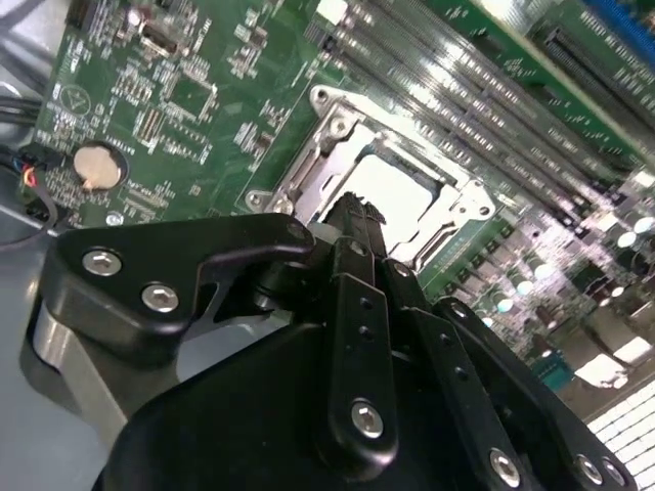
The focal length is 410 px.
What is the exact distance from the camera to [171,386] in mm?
68

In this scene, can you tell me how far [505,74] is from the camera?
16.0 cm

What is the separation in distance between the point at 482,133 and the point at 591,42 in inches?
2.03

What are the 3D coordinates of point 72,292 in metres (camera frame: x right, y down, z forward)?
(-0.041, 0.008, 0.065)

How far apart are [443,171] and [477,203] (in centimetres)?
2.4

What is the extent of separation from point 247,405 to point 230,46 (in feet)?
0.47

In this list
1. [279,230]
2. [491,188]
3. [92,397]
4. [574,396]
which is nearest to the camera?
[92,397]

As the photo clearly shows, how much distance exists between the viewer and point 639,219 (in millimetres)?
190

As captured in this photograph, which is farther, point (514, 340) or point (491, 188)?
point (514, 340)

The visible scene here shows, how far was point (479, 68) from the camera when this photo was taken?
0.16 m

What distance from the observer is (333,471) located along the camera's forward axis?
2.34 inches

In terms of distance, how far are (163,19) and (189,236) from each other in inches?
4.21

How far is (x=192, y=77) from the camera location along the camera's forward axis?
0.16m

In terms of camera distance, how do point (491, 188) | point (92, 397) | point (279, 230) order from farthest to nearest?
point (491, 188), point (279, 230), point (92, 397)

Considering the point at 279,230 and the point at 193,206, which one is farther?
the point at 193,206

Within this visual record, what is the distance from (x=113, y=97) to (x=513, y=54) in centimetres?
15.6

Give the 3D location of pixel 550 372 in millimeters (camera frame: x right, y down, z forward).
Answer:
(134, 77, 240)

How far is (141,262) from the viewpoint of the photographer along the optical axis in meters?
0.07

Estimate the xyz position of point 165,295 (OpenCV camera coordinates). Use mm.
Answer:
(-28, 9, 71)

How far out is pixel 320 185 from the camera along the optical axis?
0.590 ft

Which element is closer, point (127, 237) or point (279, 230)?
point (127, 237)

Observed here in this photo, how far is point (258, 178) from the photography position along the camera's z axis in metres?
0.19

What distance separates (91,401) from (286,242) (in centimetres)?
5.4
